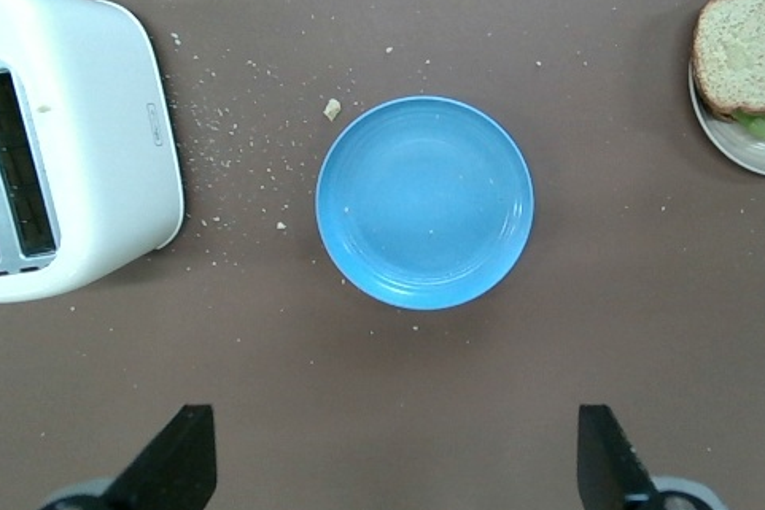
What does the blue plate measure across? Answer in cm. 19.7 centimeters
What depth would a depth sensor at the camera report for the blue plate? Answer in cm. 57.4 centimeters
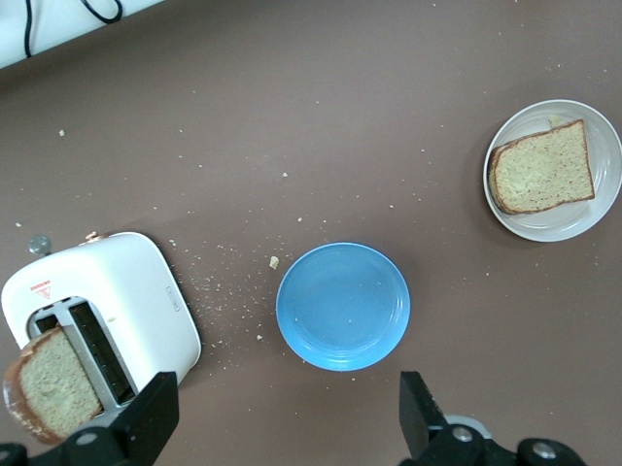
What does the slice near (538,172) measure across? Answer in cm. 14.2 centimeters
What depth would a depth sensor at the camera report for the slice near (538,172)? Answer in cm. 52.4 centimeters
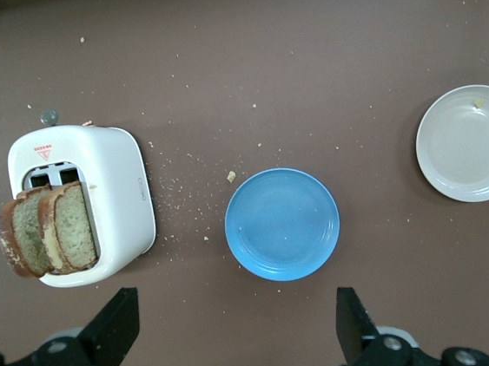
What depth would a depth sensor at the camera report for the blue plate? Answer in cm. 59.6 centimeters
